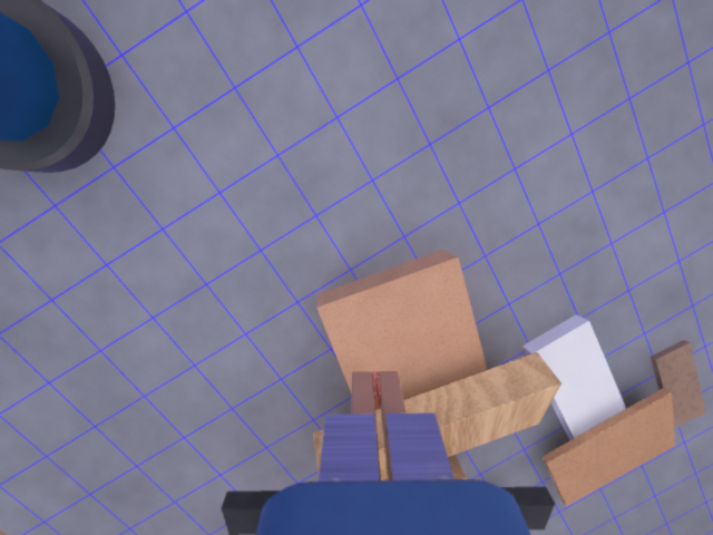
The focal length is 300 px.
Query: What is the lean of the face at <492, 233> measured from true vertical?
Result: roughly 90 deg
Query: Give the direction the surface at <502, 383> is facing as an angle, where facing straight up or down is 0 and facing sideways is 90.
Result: roughly 60 deg
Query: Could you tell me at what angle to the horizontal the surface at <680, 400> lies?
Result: roughly 0 deg
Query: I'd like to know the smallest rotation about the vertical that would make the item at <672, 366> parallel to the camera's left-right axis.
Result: roughly 63 deg
